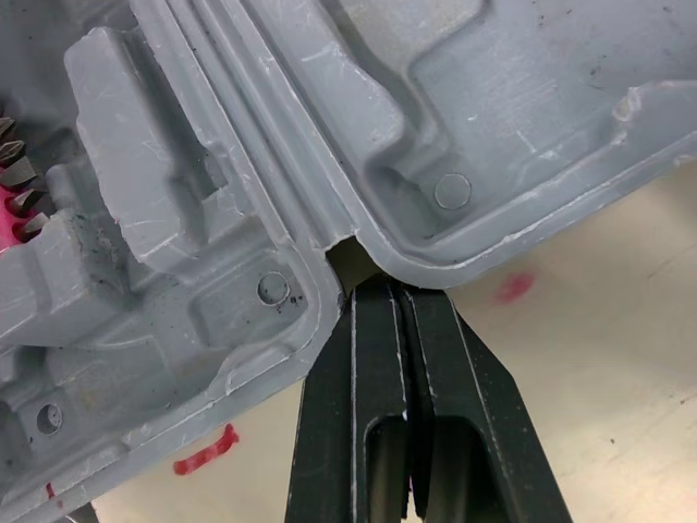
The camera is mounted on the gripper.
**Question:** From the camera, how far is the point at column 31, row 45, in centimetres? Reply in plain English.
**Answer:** The point at column 31, row 45 is at a depth of 12.8 cm.

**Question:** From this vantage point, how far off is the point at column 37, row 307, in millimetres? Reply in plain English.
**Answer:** Relative to the camera, the point at column 37, row 307 sits at a depth of 108 mm.

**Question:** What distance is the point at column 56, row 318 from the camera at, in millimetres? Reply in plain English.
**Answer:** The point at column 56, row 318 is at a depth of 109 mm.

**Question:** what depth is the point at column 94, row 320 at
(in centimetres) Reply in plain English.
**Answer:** Seen from the camera, the point at column 94, row 320 lies at a depth of 11.3 cm.

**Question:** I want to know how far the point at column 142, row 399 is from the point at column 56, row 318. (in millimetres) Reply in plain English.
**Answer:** From the point at column 142, row 399 to the point at column 56, row 318 it is 30 mm.

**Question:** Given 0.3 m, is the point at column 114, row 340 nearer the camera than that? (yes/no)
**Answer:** yes

